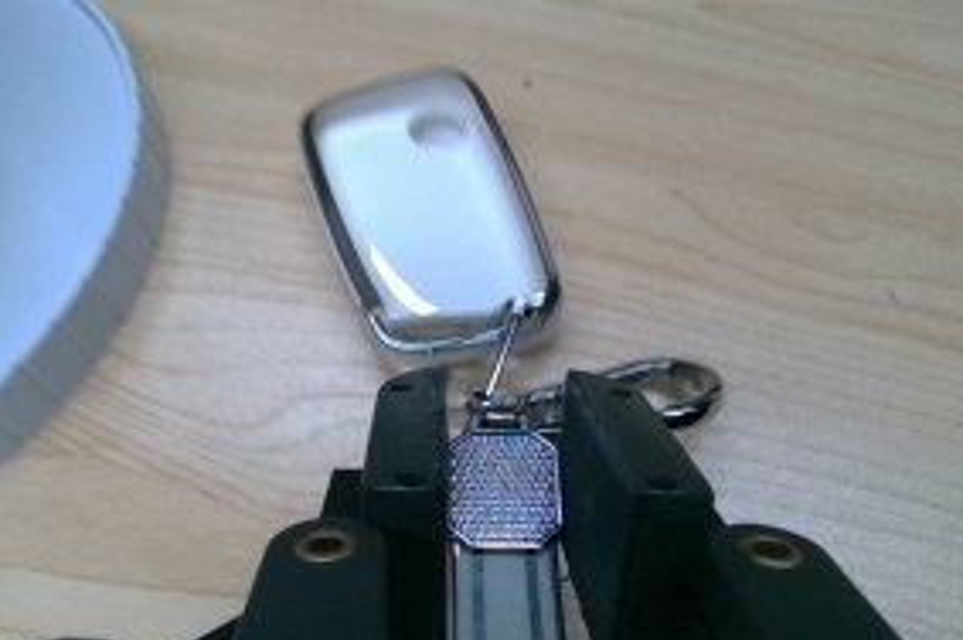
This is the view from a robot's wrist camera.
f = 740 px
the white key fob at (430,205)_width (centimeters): 4.0
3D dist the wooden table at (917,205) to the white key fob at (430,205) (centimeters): 10.4
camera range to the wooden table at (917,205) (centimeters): 15.6
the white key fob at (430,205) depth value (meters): 0.147
